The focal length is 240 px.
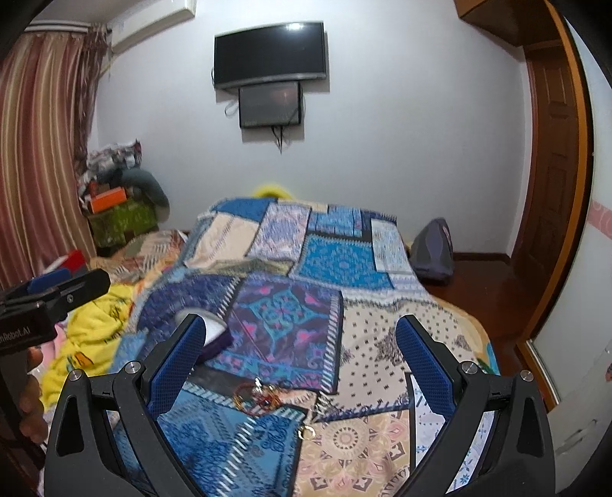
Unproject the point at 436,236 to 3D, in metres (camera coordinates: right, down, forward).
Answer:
(0.934, -0.111, 1.401)

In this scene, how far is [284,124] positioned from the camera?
4.299 feet

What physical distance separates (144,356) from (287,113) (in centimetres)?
141.2

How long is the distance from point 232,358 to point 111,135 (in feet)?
7.45

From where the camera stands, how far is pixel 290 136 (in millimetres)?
1399

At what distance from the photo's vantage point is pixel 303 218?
864 mm

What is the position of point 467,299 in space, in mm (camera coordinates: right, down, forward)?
(1098, 305, 1225)

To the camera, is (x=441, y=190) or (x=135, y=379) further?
(x=441, y=190)

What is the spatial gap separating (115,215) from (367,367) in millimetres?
1718

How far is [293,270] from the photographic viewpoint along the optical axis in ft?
1.93

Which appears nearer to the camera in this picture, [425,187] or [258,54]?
[258,54]

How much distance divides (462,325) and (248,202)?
2.757ft

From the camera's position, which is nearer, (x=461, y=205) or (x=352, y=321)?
(x=352, y=321)

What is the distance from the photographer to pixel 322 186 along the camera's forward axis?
1.54 m

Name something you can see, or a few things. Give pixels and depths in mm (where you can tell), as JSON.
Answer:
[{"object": "small gold ring", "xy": [306, 432]}, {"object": "box", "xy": [216, 337], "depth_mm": 324}, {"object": "wooden door", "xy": [550, 172]}, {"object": "dark bag", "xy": [432, 249], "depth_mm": 1381}]

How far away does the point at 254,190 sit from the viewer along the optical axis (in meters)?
1.59

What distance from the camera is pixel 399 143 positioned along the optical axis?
4.372 feet

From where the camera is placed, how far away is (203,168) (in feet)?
5.06
